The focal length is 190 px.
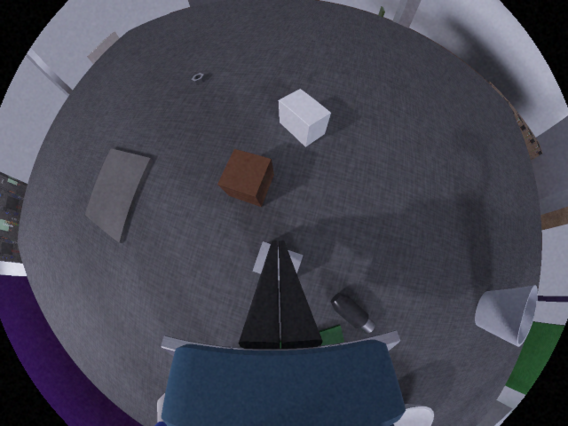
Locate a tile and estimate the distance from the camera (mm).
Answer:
(117, 192), 160 mm

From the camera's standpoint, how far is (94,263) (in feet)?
0.49

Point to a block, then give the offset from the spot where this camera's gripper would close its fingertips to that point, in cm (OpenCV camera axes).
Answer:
(247, 177), offset (-2.2, -4.7, 0.5)

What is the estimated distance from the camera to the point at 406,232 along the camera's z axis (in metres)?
0.15

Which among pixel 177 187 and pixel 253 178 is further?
pixel 177 187

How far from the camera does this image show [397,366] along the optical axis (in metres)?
0.12

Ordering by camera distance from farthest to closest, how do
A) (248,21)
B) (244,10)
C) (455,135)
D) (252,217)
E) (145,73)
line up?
1. (244,10)
2. (248,21)
3. (145,73)
4. (455,135)
5. (252,217)

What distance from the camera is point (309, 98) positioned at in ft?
0.47

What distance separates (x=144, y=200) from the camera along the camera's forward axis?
0.16 metres

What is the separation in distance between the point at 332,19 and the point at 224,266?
0.50 m

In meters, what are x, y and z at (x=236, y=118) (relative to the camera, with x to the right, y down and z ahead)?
(-0.051, -0.101, 0.180)

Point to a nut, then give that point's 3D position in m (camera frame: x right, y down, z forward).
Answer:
(198, 76), at (-0.118, -0.188, 0.194)

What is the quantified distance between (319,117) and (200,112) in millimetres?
141

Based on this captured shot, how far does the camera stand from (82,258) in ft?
0.49

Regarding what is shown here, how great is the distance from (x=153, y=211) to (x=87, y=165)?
0.20 m

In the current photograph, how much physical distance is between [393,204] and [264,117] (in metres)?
0.16

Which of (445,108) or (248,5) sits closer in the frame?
(445,108)

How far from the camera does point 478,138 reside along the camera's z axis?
0.590 feet

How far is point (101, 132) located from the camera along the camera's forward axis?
19.1 centimetres

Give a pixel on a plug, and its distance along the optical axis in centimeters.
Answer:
(352, 312), 12.5 centimeters

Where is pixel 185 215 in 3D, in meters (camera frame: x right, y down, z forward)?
(-0.092, 0.002, 0.159)
